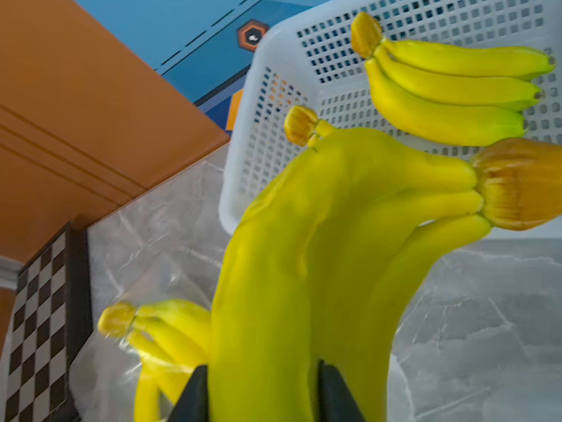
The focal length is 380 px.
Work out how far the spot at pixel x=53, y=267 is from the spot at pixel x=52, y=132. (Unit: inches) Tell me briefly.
It comes to 9.6 inches.
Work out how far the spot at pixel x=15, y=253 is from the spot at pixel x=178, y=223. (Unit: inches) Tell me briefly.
It comes to 18.5 inches.
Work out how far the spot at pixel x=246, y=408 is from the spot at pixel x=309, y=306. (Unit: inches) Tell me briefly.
It comes to 1.0 inches.
